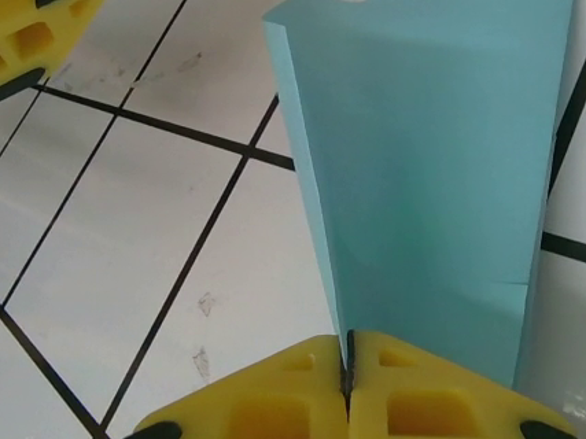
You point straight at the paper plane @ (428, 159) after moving 2.1 cm to the right and 1.2 cm up.
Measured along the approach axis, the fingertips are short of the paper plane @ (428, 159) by 5.7 cm.
